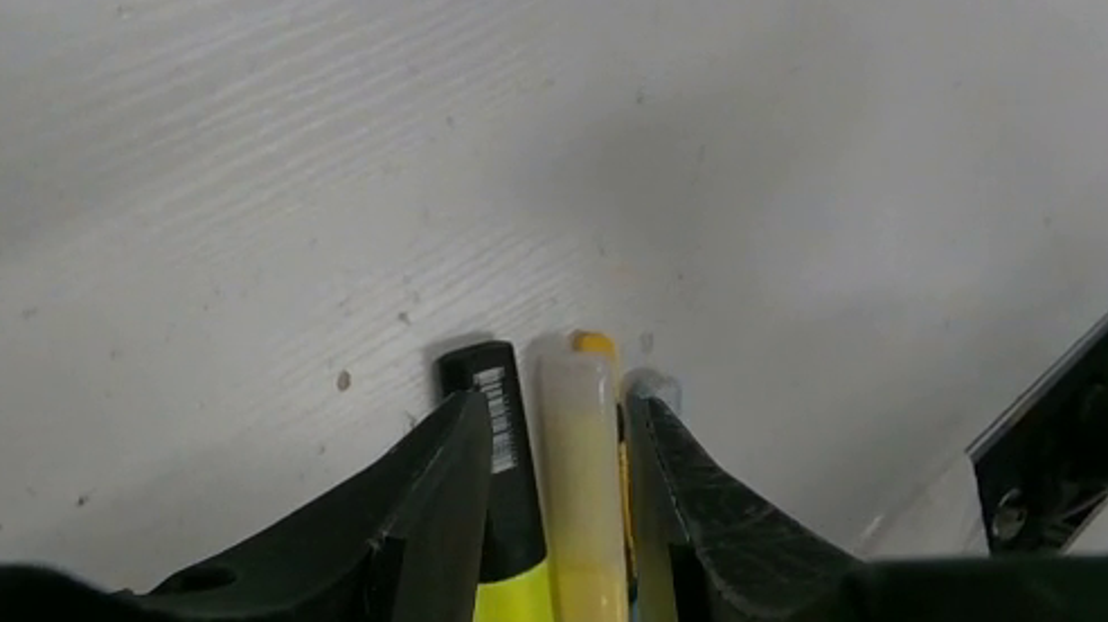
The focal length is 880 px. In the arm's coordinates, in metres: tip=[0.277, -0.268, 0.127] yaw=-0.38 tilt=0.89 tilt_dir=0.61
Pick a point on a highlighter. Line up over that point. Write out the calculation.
Highlighter: pixel (510, 616)
Going straight down, the gripper lands at: (336, 310)
Gap right in the picture ≈ 0.046 m
Gap up in the picture ≈ -0.101 m
Picture right, in the arm's axes = (cos(yaw), sin(yaw)) = (cos(-0.38), sin(-0.38)) = (0.929, -0.371)
Picture up, in the arm's axes = (-sin(yaw), cos(yaw)) = (0.371, 0.929)
Move = gap right × picture right + gap up × picture up = 0.046 × (0.929, -0.371) + (-0.101) × (0.371, 0.929) = (0.005, -0.111) m
New position = tip + move = (0.277, -0.268) + (0.005, -0.111) = (0.282, -0.379) m
Distance to move = √(0.005² + (-0.111)²) = 0.111 m
Lined up before moving (within 0.02 m)? 0.111 ≥ 0.02, so no
